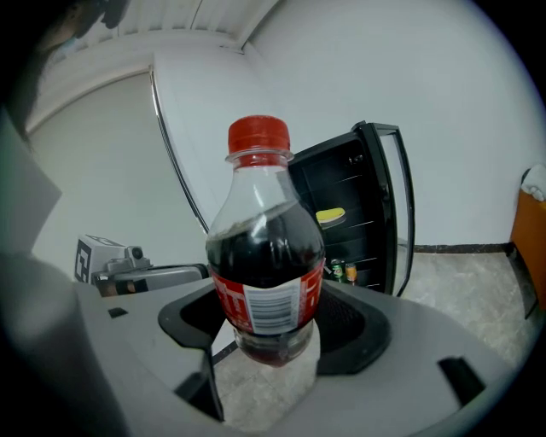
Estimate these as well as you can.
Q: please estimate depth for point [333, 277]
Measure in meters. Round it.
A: Approx. 0.78 meters.
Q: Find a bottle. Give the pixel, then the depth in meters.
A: [264, 255], 0.04 meters
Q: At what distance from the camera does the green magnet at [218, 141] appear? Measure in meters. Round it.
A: Not visible.
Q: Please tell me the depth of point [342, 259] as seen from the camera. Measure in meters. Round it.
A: Approx. 0.87 meters.
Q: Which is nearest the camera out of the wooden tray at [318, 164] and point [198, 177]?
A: Wooden tray not visible.
